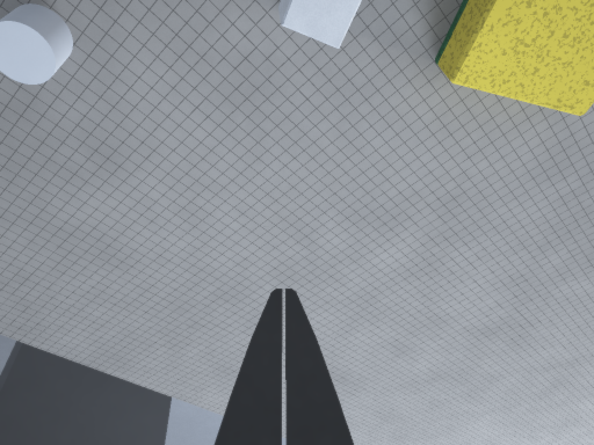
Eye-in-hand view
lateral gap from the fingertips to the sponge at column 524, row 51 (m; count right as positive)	0.142
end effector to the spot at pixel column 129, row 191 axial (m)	0.184
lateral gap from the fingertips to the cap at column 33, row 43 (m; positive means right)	-0.135
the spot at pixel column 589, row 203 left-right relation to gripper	right
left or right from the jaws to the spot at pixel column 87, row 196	left
